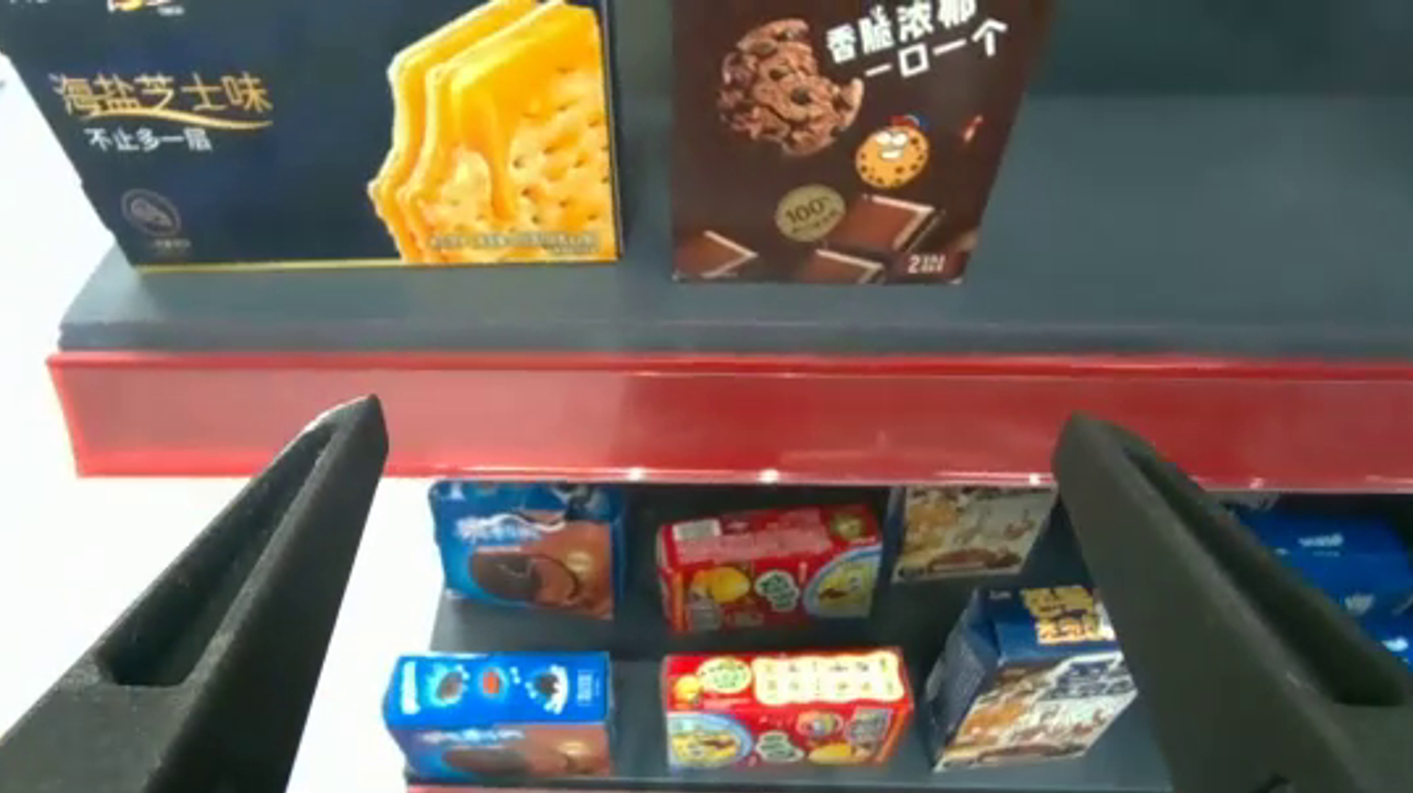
Q1. Where, right or left, would the cracker box at pixel 369,132 be in a top-bottom flipped copy of the picture?
Options: right | left
A1. left

Q2. If the cracker box at pixel 369,132 gets towed away from the middle of the image, which side goes last, right or left?
Options: right | left
A2. right

